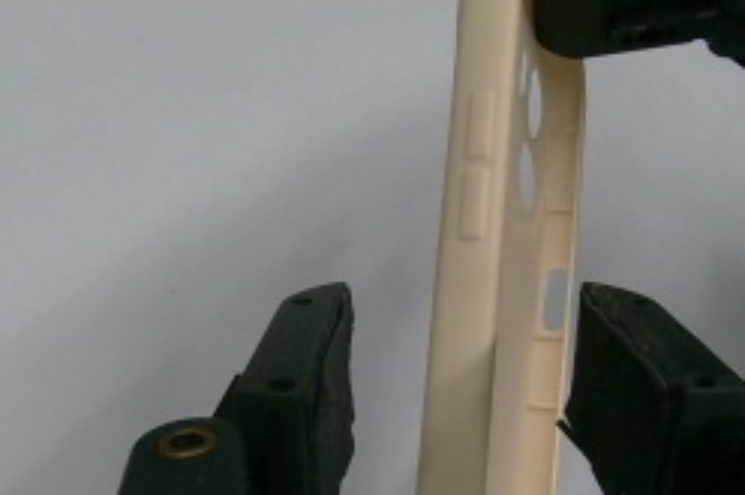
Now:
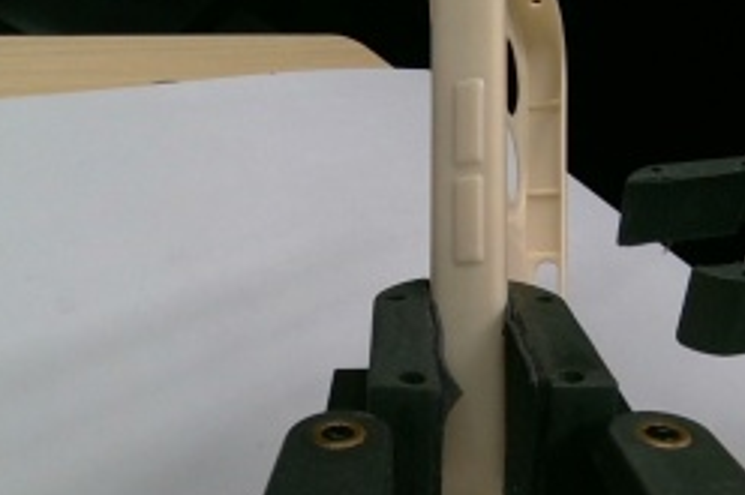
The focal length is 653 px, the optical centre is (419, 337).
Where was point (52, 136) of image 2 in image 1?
out of view
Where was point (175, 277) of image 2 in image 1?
[46, 100]
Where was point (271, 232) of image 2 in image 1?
[156, 26]
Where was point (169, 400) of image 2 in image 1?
[64, 248]
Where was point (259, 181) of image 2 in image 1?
out of view
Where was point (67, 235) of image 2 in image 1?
out of view
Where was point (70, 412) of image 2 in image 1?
out of view
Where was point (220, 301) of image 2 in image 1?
[106, 122]
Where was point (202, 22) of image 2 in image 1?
out of view
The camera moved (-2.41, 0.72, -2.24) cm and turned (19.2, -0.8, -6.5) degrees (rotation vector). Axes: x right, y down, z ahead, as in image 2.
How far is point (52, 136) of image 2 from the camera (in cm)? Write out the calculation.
In image 1: out of view, so can't triangulate
Estimated depth ~ 32.3 cm
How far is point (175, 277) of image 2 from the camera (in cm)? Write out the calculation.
In image 1: (46, 100)
Lens distortion: small
Corrected for the turn = (46, 100) rotated by (-19.2, 0.8, 6.5) degrees = (98, 293)
Disparity in x = 98 - 175 = -77 px
Pixels from centre = 98 - 419 = -321 px
Depth = (focal length * move right - pixels from centre * move ahead) / disparity = (653 * (-2.41) - (-321) * (-2.24)) / (-77) = (-1573.73 - 719.04) / (-77) = -2292.77 / (-77) = 29.8 cm
